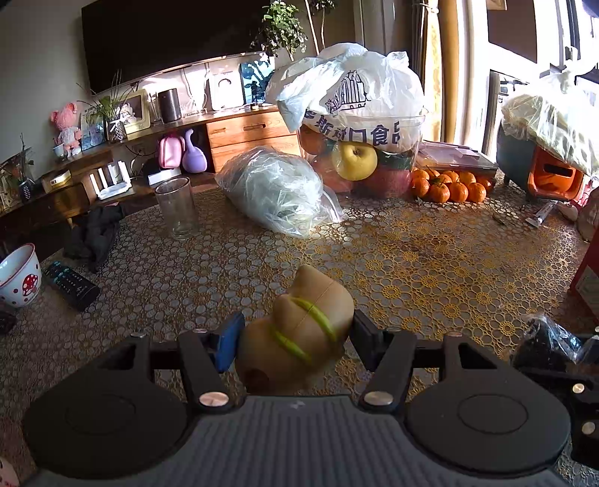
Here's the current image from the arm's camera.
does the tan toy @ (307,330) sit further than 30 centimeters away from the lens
No.
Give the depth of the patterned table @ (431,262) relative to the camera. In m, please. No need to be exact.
0.31
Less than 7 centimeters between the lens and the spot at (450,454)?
Yes.
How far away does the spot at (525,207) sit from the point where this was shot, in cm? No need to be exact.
40
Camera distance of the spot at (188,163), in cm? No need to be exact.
144
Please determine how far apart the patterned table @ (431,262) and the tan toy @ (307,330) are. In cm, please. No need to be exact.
24
